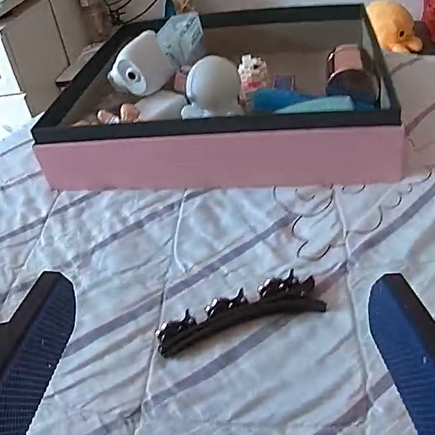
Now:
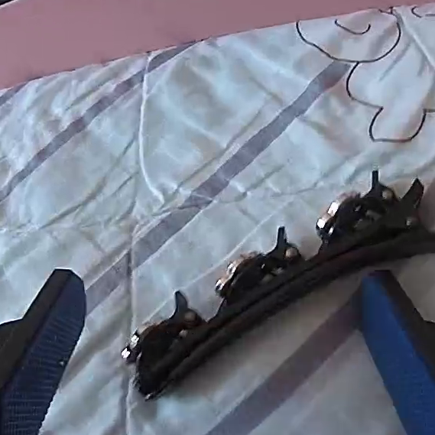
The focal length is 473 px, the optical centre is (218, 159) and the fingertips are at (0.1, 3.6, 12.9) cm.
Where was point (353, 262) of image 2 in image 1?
[274, 308]
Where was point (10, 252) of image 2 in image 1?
[92, 284]
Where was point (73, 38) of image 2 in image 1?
[139, 171]
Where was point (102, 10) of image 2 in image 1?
[161, 160]
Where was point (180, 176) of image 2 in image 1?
[195, 261]
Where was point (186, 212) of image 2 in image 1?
[195, 279]
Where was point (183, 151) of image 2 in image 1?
[198, 249]
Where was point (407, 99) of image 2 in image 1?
[321, 238]
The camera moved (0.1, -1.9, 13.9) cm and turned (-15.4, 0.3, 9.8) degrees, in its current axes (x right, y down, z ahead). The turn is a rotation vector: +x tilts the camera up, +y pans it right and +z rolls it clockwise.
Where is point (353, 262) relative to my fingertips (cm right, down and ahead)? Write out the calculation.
Same point in image 1: (274, 308)
Lens distortion: too large to triangulate
Depth ≈ 11.4 cm
Right of the camera ≈ 3.4 cm
Down from the camera ≈ 2.6 cm
From the fingertips = (right, down, depth) - fingertips = (3.4, 2.6, 11.4) - (0.1, 3.6, 12.9) = (3.3, -1.0, -1.5) cm
Is that point where the fingertips would close? maybe
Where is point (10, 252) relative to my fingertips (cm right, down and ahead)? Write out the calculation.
Same point in image 1: (92, 284)
Lens distortion: too large to triangulate
Depth ≈ 15.1 cm
Right of the camera ≈ -7.2 cm
Down from the camera ≈ 3.2 cm
From the fingertips = (right, down, depth) - fingertips = (-7.2, 3.2, 15.1) - (0.1, 3.6, 12.9) = (-7.3, -0.4, 2.2) cm
Is that point where the fingertips would close? no
